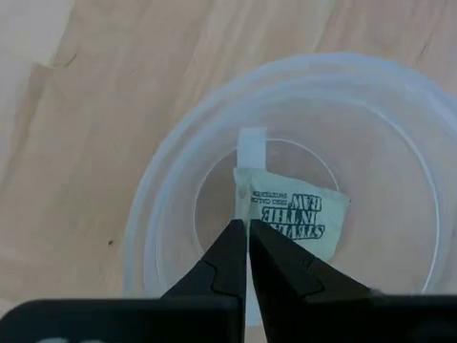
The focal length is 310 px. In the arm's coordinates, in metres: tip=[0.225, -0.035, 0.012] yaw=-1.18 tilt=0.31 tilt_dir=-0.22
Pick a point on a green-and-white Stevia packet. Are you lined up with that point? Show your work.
Green-and-white Stevia packet: pixel (292, 210)
Going straight down, the gripper lands at: (230, 215)
Error right in the image ≈ 0.025 m
Error up in the image ≈ 0.003 m
Image right, in the arm's axes = (cos(yaw), sin(yaw)) = (cos(-1.18), sin(-1.18)) = (0.381, -0.925)
Image up, in the arm's axes = (-sin(yaw), cos(yaw)) = (0.925, 0.381)
Move = error right × image right + error up × image up = 0.025 × (0.381, -0.925) + 0.003 × (0.925, 0.381) = (0.012, -0.022) m
Target = tip + move = (0.225, -0.035) + (0.012, -0.022) = (0.237, -0.057) m
Length of the move = √(0.012² + (-0.022)²) = 0.025 m
Lined up (within 0.02 m)? 0.025 ≥ 0.02, so no
